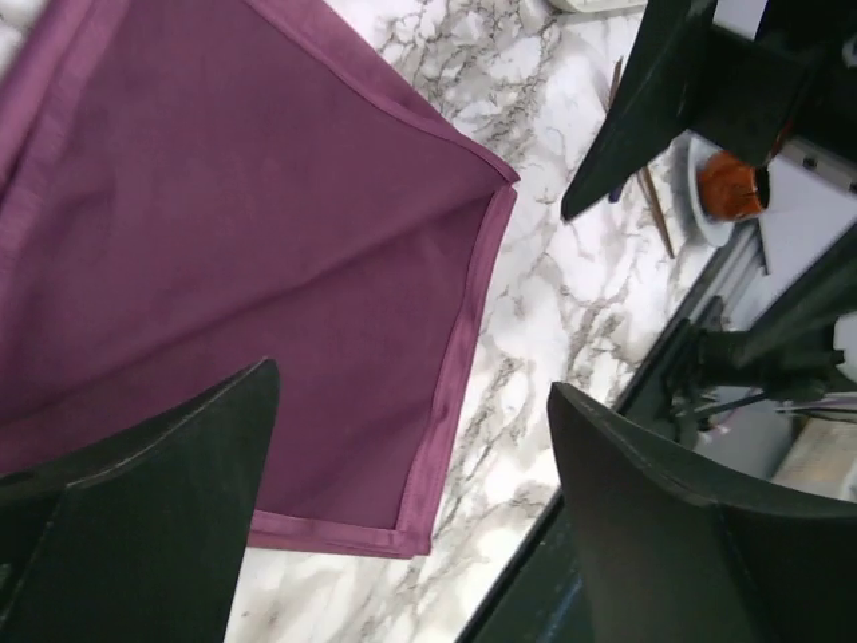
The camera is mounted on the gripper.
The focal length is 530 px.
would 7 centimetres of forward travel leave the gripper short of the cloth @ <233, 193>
Yes
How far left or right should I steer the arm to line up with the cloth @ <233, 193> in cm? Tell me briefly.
Just about 7.8 centimetres left.
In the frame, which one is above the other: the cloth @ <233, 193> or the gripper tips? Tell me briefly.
The cloth @ <233, 193> appears above the gripper tips in the frame.
